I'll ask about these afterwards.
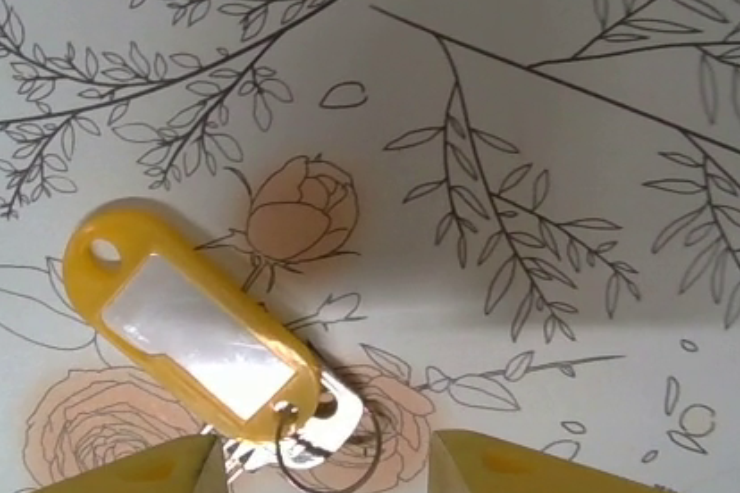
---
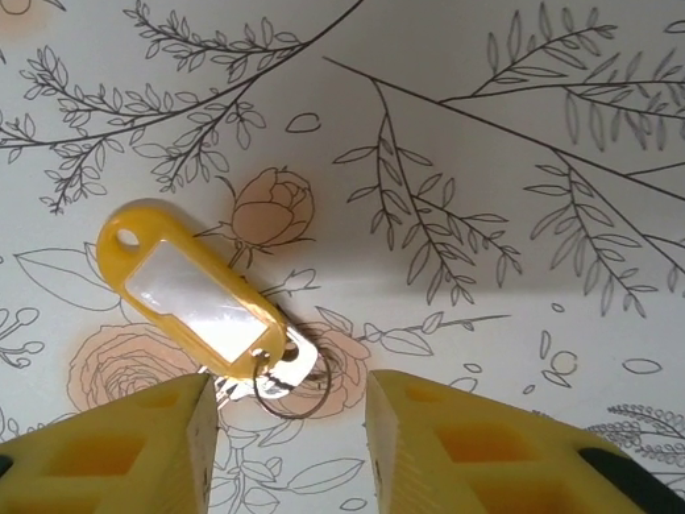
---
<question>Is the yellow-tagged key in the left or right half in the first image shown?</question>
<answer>Left.</answer>
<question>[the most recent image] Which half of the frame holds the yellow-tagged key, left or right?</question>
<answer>Left.</answer>
